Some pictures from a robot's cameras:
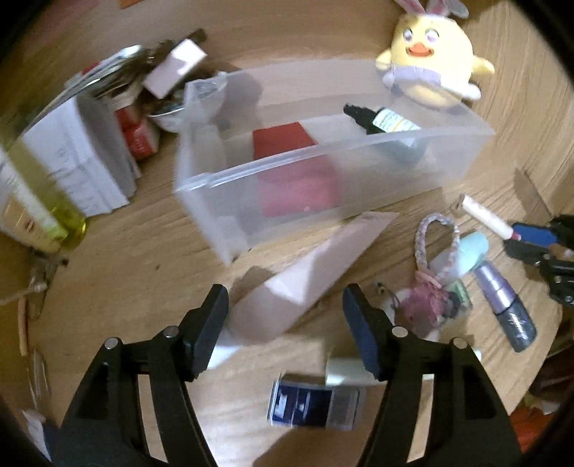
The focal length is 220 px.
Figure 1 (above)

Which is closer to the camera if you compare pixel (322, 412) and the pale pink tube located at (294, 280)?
Pixel (322, 412) is closest.

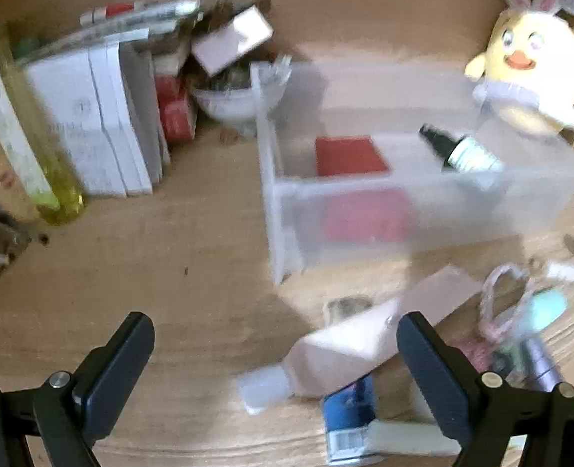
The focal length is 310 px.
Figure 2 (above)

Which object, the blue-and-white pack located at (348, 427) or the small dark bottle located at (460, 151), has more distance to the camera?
The small dark bottle is the farther one.

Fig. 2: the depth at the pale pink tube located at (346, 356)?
It's roughly 14.2 cm from the lens.

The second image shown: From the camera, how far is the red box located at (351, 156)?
Its depth is about 25.5 cm.

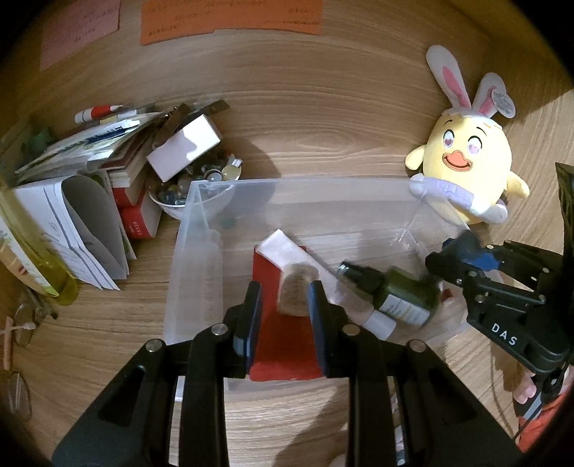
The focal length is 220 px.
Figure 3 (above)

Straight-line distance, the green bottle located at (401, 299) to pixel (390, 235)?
Approximately 11.9 cm.

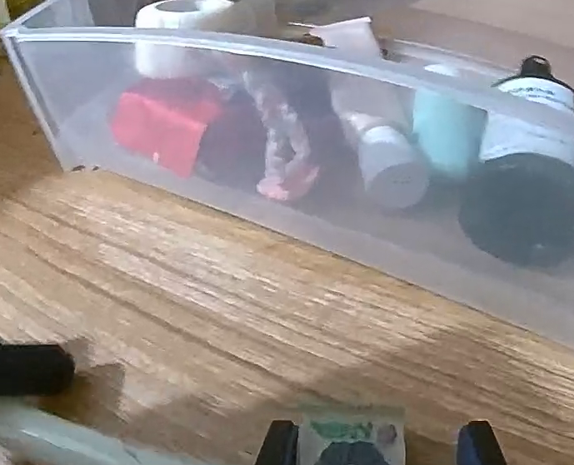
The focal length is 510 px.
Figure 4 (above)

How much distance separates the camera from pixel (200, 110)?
Close to 15.2 cm.

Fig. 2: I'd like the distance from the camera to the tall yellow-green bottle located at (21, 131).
About 15.5 cm.

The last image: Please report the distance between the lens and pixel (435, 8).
Its depth is about 24.1 cm.

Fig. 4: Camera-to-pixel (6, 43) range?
Estimated at 18.2 cm.

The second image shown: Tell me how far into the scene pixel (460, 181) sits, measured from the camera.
Depth: 14.2 cm.

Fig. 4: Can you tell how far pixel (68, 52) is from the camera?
Looks like 16.7 cm.

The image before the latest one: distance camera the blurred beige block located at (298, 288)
I'd say 16.2 cm.

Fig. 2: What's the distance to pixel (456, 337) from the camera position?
That's 15.9 cm.

